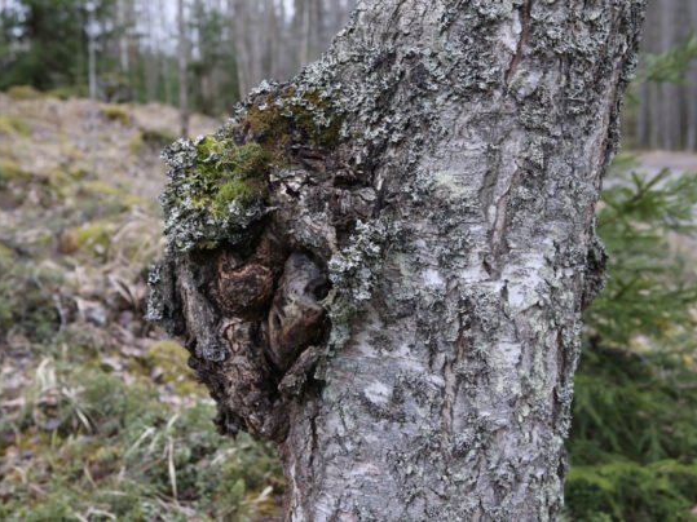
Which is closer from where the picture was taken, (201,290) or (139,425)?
(201,290)

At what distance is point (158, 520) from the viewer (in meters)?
2.61

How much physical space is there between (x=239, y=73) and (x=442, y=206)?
1627 centimetres

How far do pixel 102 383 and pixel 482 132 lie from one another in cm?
297

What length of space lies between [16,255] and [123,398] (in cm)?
258

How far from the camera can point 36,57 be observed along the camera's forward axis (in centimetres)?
1534

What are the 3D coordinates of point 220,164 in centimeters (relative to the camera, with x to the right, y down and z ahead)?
(-30, -23, 136)

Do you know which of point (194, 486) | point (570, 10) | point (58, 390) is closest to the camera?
point (570, 10)

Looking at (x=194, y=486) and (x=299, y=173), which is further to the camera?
(x=194, y=486)

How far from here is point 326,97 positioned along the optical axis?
4.37 ft

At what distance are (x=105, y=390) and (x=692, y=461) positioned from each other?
3.49m

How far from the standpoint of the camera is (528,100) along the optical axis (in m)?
1.20

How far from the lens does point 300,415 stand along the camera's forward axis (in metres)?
1.35

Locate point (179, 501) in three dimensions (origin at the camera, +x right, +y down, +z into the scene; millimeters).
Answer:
(-811, 1155, 2754)

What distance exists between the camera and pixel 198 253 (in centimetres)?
135

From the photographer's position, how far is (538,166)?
1.21 m

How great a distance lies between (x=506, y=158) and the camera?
1205mm

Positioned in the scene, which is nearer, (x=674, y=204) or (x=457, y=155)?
(x=457, y=155)

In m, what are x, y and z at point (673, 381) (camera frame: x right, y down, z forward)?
(2.10, 0.78, 3.77)

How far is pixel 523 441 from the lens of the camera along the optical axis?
125cm

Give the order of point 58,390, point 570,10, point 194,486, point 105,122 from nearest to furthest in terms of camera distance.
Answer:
point 570,10, point 194,486, point 58,390, point 105,122

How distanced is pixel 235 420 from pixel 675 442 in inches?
119

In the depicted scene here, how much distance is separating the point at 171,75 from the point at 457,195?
87.2 ft
